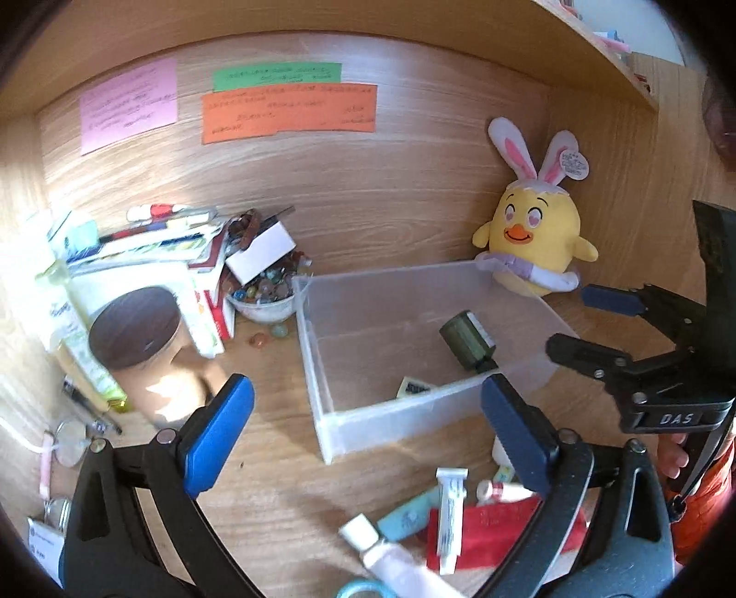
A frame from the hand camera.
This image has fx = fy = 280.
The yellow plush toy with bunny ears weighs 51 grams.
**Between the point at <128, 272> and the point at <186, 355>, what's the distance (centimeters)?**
My estimate is 9.1cm.

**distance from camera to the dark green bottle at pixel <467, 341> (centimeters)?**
It's about 26.1cm away.

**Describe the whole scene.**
A wooden shelf space holds a translucent bin with a dark green container inside, next to a bunny-eared plush toy. Books, pens, a brown cup and a bowl of small items sit on the left, while tubes and a red item lie in front. Black grippers with blue pads reach in, and colored paper notes are stuck to the back panel.

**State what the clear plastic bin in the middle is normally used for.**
It is normally used for storing and organising small items.

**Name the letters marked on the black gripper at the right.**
The letters on it read DAS.

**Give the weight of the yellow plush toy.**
51 grams

